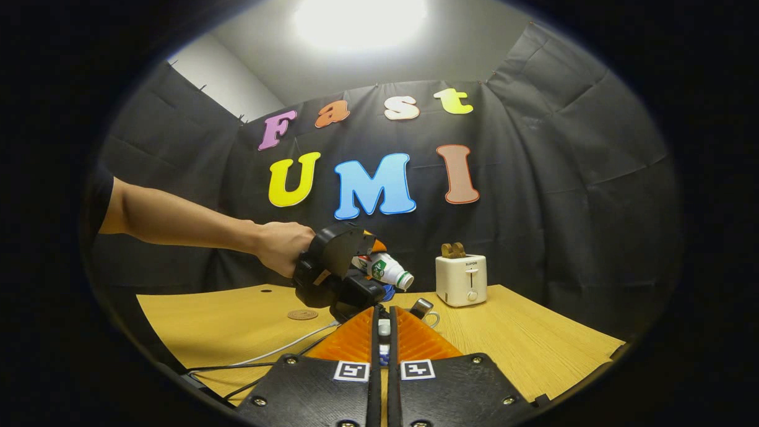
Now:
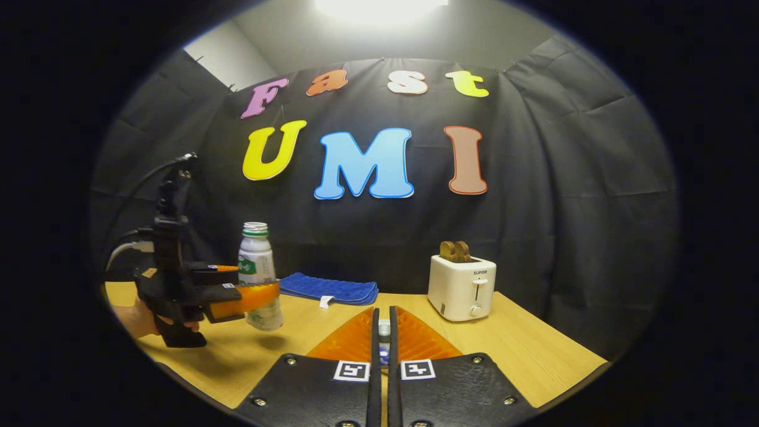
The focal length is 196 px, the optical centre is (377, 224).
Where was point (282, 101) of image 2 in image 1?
[294, 133]
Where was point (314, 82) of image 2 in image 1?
[320, 114]
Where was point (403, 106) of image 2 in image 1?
[400, 132]
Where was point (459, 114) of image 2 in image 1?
[449, 133]
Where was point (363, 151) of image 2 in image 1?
[371, 176]
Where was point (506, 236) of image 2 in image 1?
[501, 235]
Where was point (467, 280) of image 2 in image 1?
[461, 271]
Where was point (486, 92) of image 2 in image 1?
[470, 107]
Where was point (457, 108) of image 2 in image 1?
[447, 127]
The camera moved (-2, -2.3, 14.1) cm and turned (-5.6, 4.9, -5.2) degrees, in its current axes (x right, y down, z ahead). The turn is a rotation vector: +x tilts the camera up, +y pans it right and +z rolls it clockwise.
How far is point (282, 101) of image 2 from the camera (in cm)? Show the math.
Same point in image 1: (294, 133)
Lens distortion: too large to triangulate
Depth ≈ 78.6 cm
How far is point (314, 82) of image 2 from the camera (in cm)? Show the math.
Same point in image 1: (320, 114)
Lens distortion: too large to triangulate
Depth ≈ 80.6 cm
